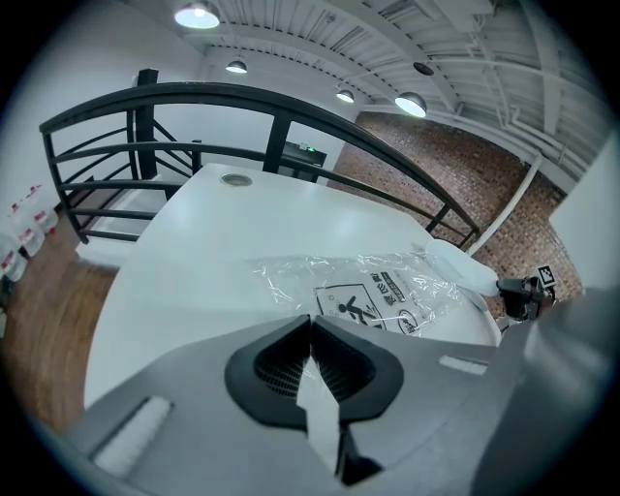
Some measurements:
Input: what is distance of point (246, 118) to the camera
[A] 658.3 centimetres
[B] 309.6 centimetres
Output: B
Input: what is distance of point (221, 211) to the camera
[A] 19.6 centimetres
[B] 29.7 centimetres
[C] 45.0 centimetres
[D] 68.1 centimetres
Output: A
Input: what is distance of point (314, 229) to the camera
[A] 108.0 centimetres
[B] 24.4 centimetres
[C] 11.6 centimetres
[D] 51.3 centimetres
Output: B
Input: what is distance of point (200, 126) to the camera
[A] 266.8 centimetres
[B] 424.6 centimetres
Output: A
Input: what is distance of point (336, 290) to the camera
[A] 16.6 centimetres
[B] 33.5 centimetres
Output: A
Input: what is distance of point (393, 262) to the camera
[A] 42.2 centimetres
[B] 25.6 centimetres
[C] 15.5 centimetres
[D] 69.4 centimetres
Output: B
